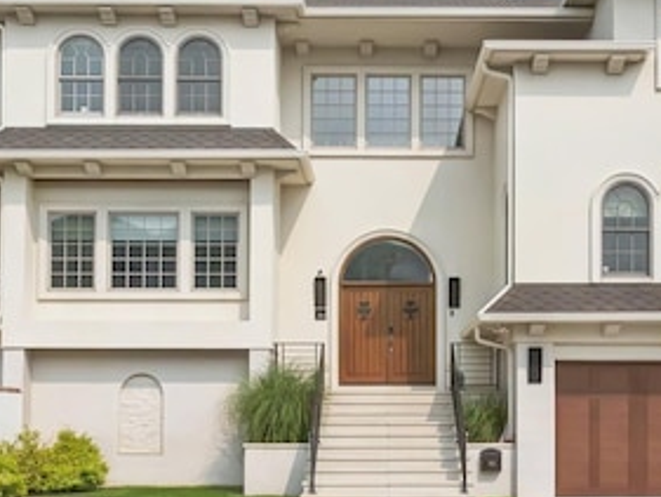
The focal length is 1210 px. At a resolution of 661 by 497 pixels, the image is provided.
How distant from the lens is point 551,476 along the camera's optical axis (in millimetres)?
19205

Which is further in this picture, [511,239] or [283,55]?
[283,55]

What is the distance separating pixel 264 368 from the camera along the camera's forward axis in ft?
70.8

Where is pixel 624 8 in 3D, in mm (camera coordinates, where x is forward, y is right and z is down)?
(20579, 4986, -4059)

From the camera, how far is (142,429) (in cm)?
2206

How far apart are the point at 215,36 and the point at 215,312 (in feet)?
16.5

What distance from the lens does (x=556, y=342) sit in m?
19.5

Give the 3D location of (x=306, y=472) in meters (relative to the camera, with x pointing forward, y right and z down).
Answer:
(19.60, -0.38, 3.65)

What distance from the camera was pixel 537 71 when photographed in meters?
20.2

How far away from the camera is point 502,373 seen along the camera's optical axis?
22.1m

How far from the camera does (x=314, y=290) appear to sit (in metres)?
23.2

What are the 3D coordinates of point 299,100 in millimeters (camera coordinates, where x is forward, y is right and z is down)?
(23737, -593, -2882)

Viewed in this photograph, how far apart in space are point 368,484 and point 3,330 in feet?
24.0

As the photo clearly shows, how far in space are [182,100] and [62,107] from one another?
2.21m

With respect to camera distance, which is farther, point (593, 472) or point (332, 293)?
point (332, 293)

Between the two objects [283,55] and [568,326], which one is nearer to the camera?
[568,326]

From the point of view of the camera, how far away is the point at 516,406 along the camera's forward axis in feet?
63.7

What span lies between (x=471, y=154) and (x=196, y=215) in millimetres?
5435

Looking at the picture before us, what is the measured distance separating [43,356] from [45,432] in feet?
4.52

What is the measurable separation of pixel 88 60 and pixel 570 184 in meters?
9.13

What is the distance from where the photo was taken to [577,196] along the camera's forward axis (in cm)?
2014
